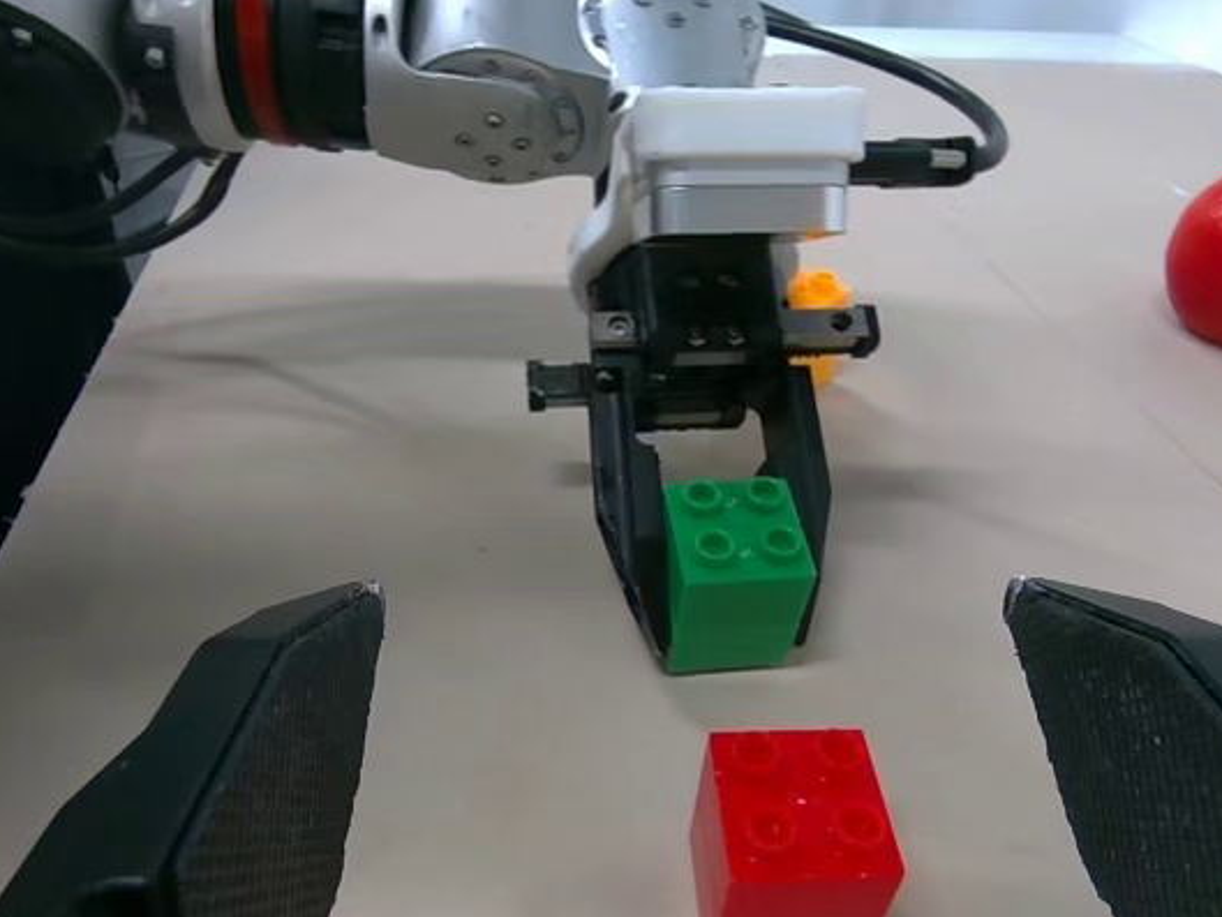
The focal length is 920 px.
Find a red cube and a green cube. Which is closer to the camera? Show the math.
Red cube: pixel (798, 865), depth ≈ 15.6 cm
Green cube: pixel (742, 571), depth ≈ 21.0 cm
Depths: 15.6 < 21.0
Closer: red cube
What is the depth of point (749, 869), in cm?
15.6
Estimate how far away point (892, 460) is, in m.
0.30
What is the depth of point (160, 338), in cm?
33.7
